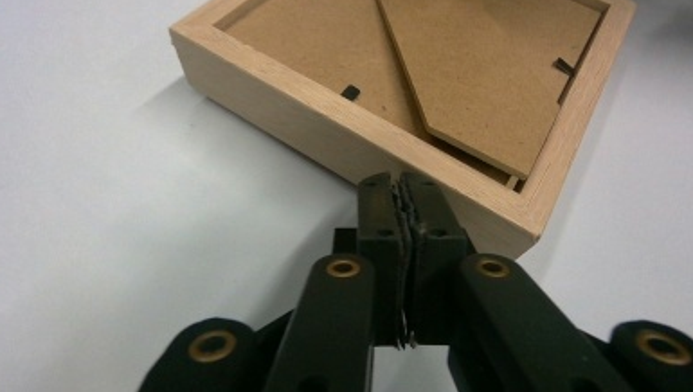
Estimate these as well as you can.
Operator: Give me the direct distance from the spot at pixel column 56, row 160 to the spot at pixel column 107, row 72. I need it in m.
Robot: 0.041 metres
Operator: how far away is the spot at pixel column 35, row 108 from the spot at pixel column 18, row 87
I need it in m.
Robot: 0.013 metres
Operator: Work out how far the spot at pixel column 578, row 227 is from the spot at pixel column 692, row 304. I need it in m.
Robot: 0.040 metres
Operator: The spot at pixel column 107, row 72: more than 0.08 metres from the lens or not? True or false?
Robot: true
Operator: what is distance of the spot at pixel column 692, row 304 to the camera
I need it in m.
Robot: 0.119 metres
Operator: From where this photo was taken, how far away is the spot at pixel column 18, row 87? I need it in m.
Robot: 0.142 metres
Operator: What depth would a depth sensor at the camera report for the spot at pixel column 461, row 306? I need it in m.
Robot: 0.063 metres
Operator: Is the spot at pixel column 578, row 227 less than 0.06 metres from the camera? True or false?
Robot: false
